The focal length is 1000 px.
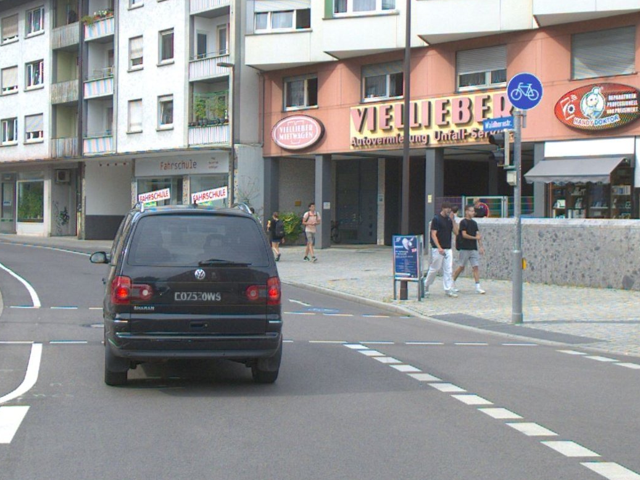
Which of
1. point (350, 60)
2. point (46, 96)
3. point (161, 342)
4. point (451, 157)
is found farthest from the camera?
point (46, 96)

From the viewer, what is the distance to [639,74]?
95.6 feet

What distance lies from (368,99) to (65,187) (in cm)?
2195

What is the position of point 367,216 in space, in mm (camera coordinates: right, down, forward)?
(1993, -941, 42458)

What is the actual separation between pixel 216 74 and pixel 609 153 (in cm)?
1773

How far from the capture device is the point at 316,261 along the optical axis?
3323 centimetres

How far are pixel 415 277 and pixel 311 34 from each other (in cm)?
1973

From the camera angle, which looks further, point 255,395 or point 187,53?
point 187,53

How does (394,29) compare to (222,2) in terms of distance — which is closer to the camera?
(394,29)

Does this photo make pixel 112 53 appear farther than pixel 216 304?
Yes

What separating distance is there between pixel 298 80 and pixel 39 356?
95.6 feet

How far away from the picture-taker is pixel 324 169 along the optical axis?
128 ft

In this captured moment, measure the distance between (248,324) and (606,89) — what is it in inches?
899

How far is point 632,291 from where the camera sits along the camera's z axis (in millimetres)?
20988

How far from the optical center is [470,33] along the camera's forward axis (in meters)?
32.2

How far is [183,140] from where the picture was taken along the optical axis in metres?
43.2

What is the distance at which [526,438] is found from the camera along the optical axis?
25.3ft

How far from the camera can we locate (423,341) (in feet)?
47.1

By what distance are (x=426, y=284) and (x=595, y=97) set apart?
1175 centimetres

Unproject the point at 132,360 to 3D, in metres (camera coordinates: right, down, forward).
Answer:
(-1.66, 1.02, 8.76)

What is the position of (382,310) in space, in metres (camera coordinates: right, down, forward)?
(1.20, 1.31, 19.55)

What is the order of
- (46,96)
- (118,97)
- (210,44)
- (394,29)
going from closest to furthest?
1. (394,29)
2. (210,44)
3. (118,97)
4. (46,96)

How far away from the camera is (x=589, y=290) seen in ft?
69.8
